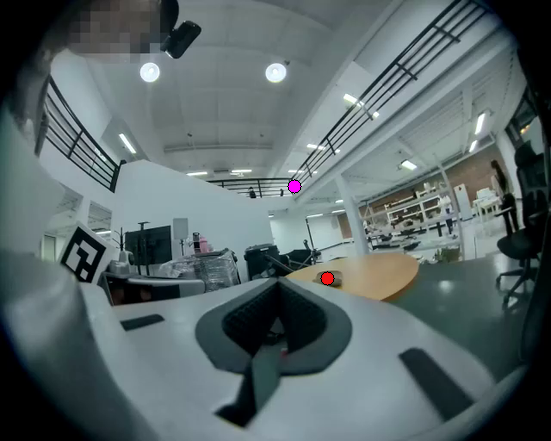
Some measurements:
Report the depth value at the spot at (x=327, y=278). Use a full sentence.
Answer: From the lens, the spot at (x=327, y=278) is about 66 centimetres away.
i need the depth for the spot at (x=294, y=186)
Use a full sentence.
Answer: From the viewpoint of this photo, the spot at (x=294, y=186) is 551 centimetres away.
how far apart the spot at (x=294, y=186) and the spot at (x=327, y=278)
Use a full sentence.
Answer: The actual distance between the spot at (x=294, y=186) and the spot at (x=327, y=278) is close to 515 centimetres.
